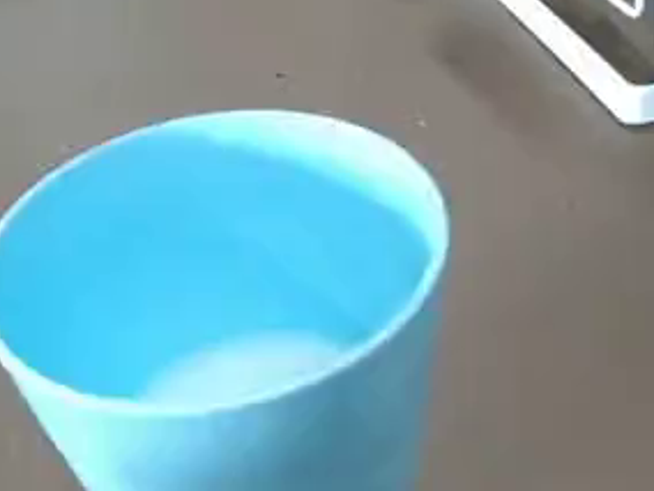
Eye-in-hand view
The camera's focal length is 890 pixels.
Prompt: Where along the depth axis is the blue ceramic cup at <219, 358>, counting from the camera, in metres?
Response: 0.193 m or so.

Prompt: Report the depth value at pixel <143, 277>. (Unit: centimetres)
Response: It's roughly 17.9 cm from the lens.

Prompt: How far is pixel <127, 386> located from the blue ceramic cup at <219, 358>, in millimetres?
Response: Just about 21 mm.

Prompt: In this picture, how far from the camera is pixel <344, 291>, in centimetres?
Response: 18.1 cm or so.

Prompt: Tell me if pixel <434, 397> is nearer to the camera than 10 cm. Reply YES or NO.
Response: NO.

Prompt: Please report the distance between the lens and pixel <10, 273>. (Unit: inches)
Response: It's roughly 5.9 in from the lens.

